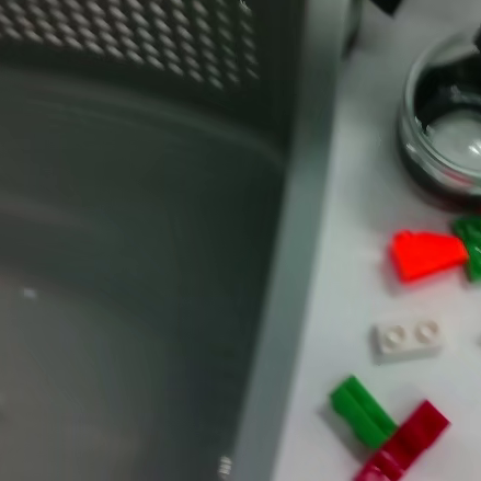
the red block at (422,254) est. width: 2.0 centimetres
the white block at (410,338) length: 3.2 centimetres
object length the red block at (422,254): 3.3 centimetres
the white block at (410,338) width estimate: 2.0 centimetres
